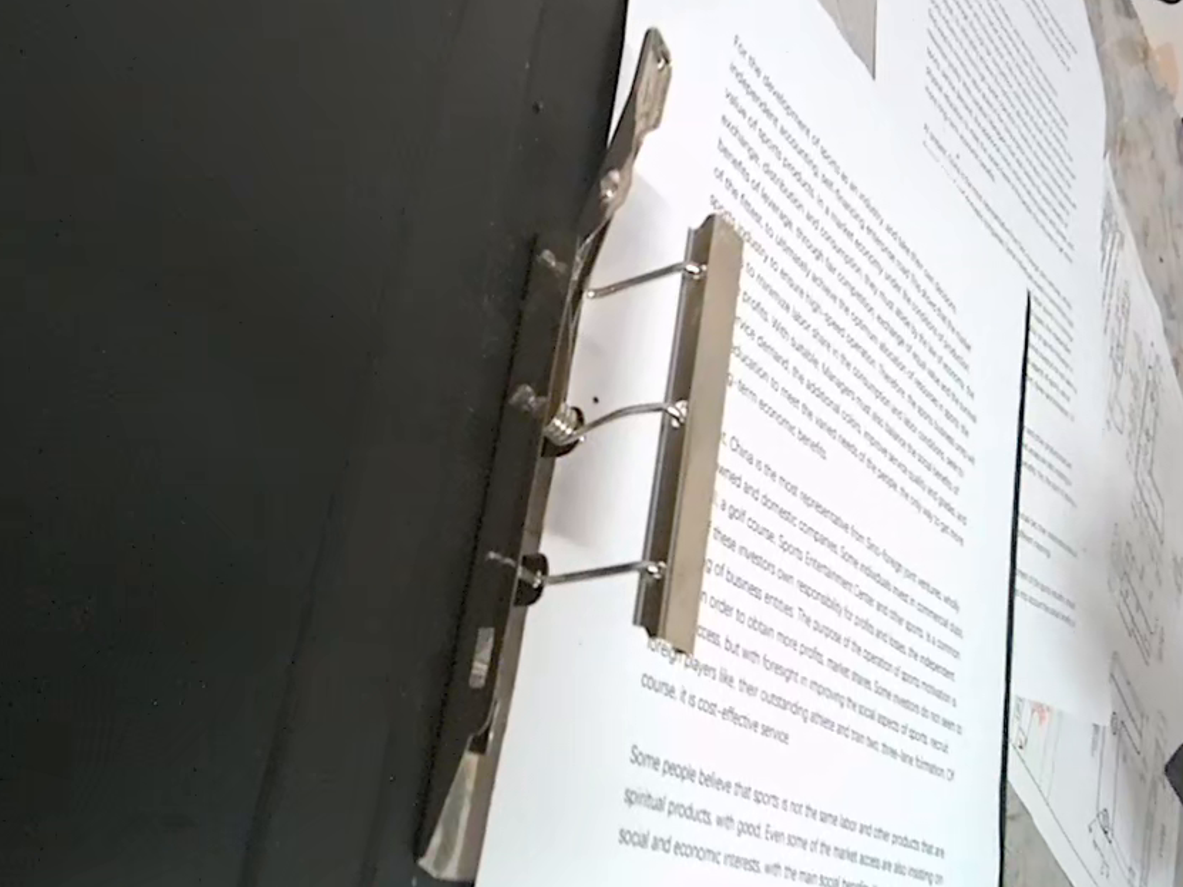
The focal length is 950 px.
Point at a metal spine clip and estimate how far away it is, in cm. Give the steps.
Position in the image: (541, 427)
Edge pixels: (496, 444), (713, 485)
Size in the image = √((713 − 496)² + (485 − 444)²) = 221 px
Actual size ≈ 3.5 cm
Distance = focal length × actual size ÷ size in the image = 950 × 3.5 ÷ 221 = 15.0 cm
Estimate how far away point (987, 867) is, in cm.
27.5
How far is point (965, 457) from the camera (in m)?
0.286
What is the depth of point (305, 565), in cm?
12.3
